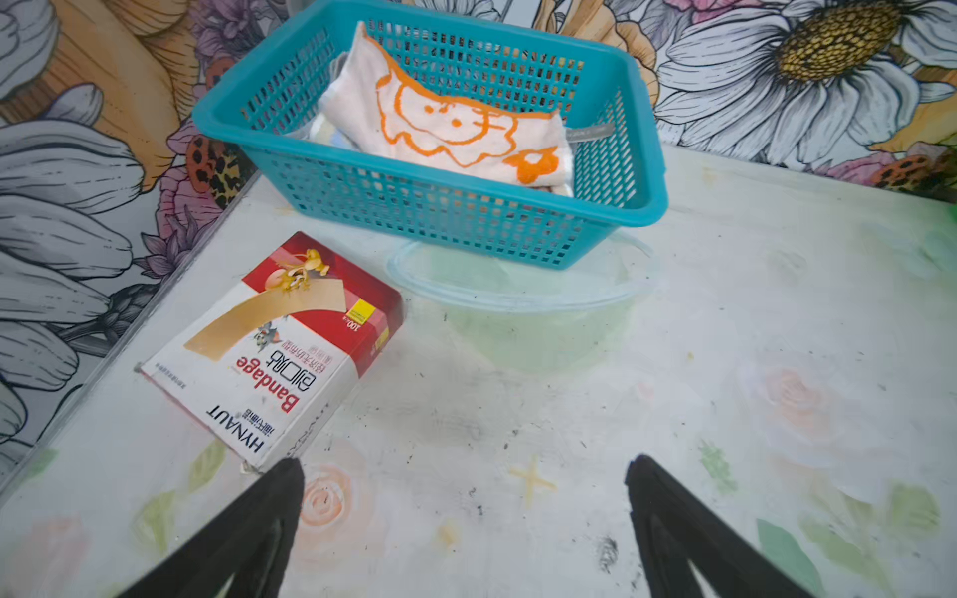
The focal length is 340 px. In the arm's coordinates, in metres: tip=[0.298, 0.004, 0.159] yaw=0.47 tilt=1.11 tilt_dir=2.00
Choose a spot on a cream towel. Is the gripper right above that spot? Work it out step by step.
Cream towel: pixel (403, 123)
Spot straight below the gripper: (444, 524)
Offset right in the image: about -0.054 m
Offset up in the image: about 0.325 m
Image right, in the arm's axes = (cos(yaw), sin(yaw)) = (cos(0.47), sin(0.47)) = (0.892, 0.453)
Image up, in the arm's axes = (-sin(yaw), cos(yaw)) = (-0.453, 0.892)
Move = offset right * image right + offset up * image up = -0.054 * (0.892, 0.453) + 0.325 * (-0.453, 0.892) = (-0.195, 0.265) m
Target = tip + move = (0.298, 0.004) + (-0.195, 0.265) = (0.103, 0.269) m
Length of the move = sqrt((-0.195)^2 + 0.265^2) = 0.329 m
Lined up (within 0.02 m)? 0.329 >= 0.02, so no
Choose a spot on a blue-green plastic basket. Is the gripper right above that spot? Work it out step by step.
Blue-green plastic basket: pixel (516, 69)
Spot straight below the gripper: (444, 524)
Offset right in the image: about 0.069 m
Offset up in the image: about 0.408 m
Image right, in the arm's axes = (cos(yaw), sin(yaw)) = (cos(0.47), sin(0.47)) = (0.892, 0.453)
Image up, in the arm's axes = (-sin(yaw), cos(yaw)) = (-0.453, 0.892)
Move = offset right * image right + offset up * image up = 0.069 * (0.892, 0.453) + 0.408 * (-0.453, 0.892) = (-0.123, 0.395) m
Target = tip + move = (0.298, 0.004) + (-0.123, 0.395) = (0.175, 0.399) m
Length of the move = sqrt((-0.123)^2 + 0.395^2) = 0.414 m
Lined up (within 0.02 m)? 0.414 >= 0.02, so no
